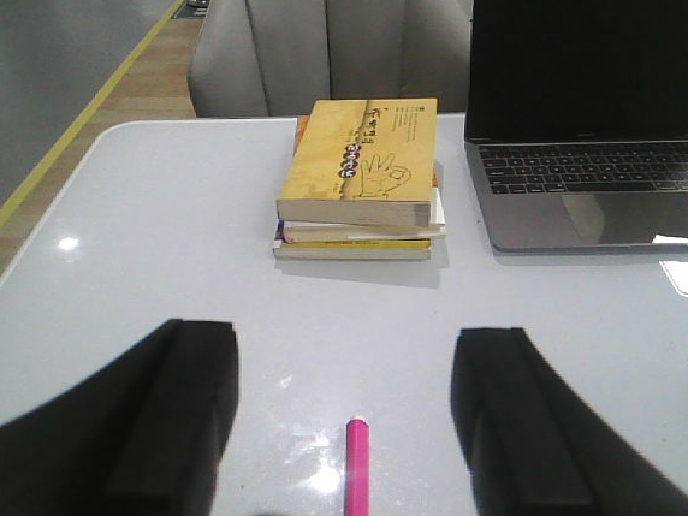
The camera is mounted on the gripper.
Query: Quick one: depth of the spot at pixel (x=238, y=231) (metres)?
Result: 0.618 metres
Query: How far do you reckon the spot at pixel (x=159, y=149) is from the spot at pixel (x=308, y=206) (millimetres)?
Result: 298 millimetres
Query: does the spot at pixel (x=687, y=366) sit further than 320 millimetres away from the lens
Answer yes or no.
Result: yes
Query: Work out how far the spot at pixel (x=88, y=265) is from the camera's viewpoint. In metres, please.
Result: 0.586 metres
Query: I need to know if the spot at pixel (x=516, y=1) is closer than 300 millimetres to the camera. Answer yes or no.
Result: no
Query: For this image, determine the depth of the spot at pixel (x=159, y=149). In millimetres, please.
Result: 752 millimetres
